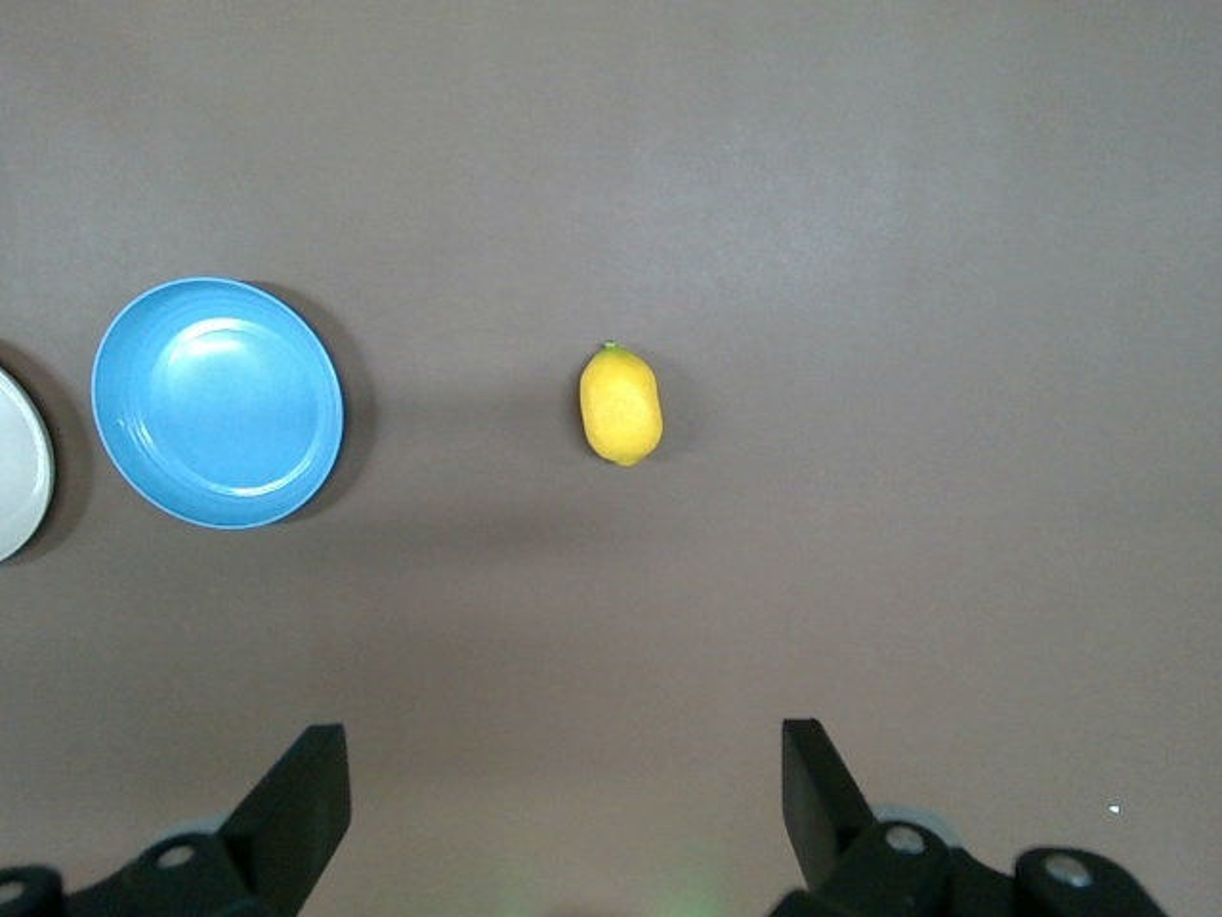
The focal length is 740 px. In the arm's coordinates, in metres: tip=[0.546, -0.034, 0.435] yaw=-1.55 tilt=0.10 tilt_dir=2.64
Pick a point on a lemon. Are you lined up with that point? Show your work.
Lemon: at (623, 407)
Going straight down, the gripper lands at: (620, 439)
Offset right in the picture ≈ 0.002 m
Offset up in the picture ≈ 0.024 m
Picture right, in the arm's axes = (cos(yaw), sin(yaw)) = (cos(-1.55), sin(-1.55)) = (0.021, -1.000)
Picture up, in the arm's axes = (-sin(yaw), cos(yaw)) = (1.000, 0.021)
Move = offset right × picture right + offset up × picture up = 0.002 × (0.021, -1.000) + 0.024 × (1.000, 0.021) = (0.024, -0.001) m
New position = tip + move = (0.546, -0.034) + (0.024, -0.001) = (0.570, -0.035) m
Length of the move = √(0.024² + (-0.001)²) = 0.024 m
Lined up (within 0.02 m)? 0.024 ≥ 0.02, so no
